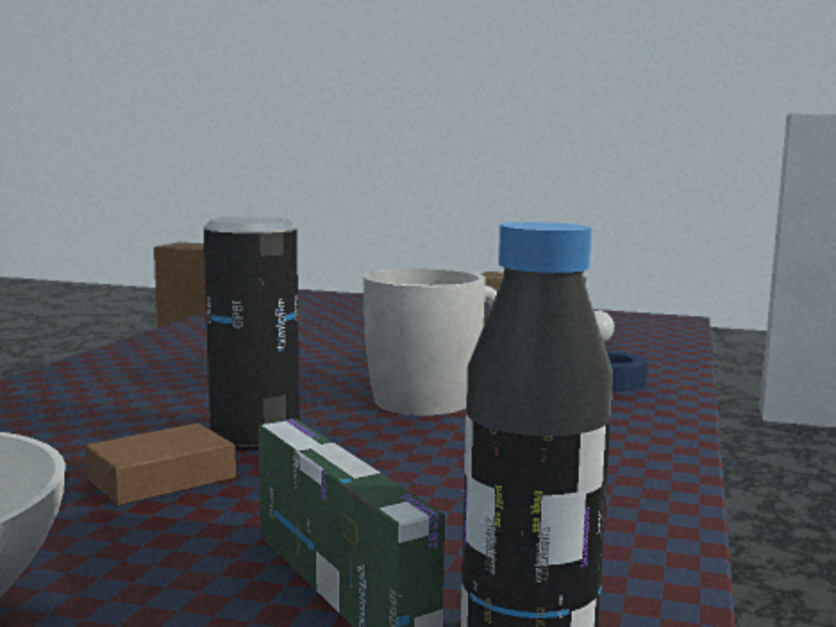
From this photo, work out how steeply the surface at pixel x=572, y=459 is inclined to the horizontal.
90°

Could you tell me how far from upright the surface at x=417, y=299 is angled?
0°

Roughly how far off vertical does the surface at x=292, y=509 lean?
0°

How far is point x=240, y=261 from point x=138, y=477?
0.129 m

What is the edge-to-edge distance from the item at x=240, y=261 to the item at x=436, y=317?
0.064 m

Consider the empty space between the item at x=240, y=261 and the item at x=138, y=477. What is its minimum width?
0.014 m

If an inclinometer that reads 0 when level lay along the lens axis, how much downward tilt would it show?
11°

